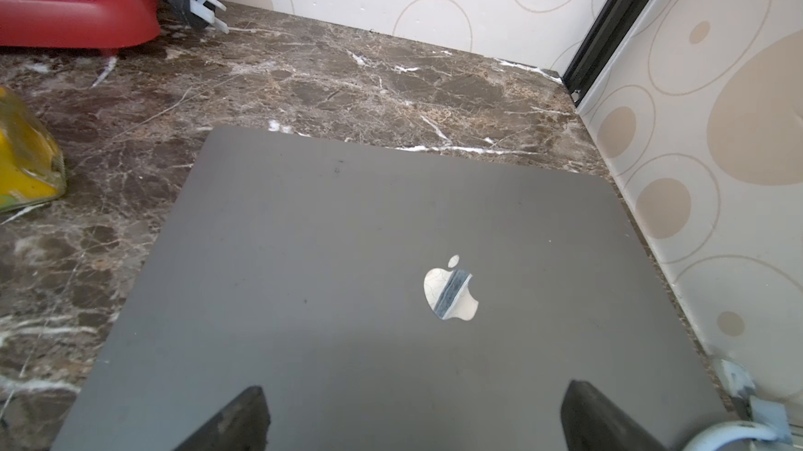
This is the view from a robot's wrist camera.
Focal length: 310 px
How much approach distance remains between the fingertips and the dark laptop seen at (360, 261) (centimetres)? Still 8.4 cm.
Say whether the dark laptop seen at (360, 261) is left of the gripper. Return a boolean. True
